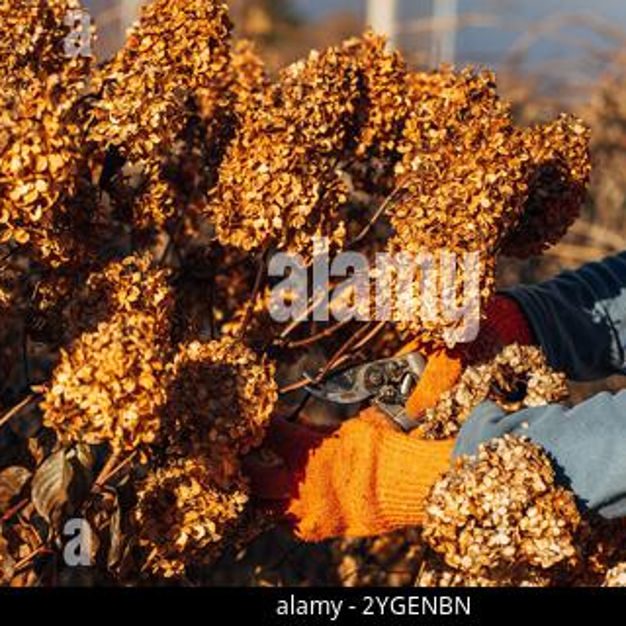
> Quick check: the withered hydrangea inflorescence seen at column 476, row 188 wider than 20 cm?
nope
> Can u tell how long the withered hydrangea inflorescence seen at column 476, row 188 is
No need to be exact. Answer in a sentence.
Measured along its longest side, the withered hydrangea inflorescence seen at column 476, row 188 is about 23 cm.
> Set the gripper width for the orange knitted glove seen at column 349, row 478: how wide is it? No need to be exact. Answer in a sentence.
The orange knitted glove seen at column 349, row 478 has a width of 10 cm.
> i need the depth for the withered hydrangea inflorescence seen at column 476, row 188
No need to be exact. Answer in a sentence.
The camera sees the withered hydrangea inflorescence seen at column 476, row 188 at a depth of 146 cm.
